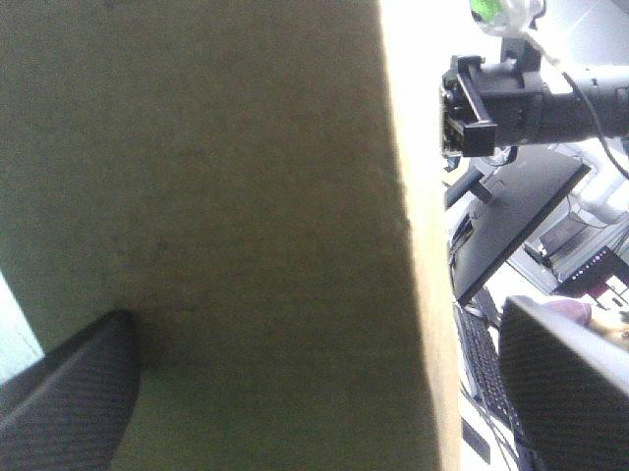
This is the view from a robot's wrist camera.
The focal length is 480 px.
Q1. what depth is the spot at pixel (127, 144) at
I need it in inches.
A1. 3.9 in, roughly.

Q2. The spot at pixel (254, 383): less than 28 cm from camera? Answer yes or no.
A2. Yes

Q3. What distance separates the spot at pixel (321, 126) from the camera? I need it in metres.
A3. It's roughly 0.090 m from the lens.

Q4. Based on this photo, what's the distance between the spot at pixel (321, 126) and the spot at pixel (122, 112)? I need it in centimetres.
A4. The distance is about 4.1 cm.

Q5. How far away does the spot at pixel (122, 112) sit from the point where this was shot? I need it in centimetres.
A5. It's 9.8 cm away.

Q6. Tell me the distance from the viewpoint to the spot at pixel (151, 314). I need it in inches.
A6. About 4.5 in.

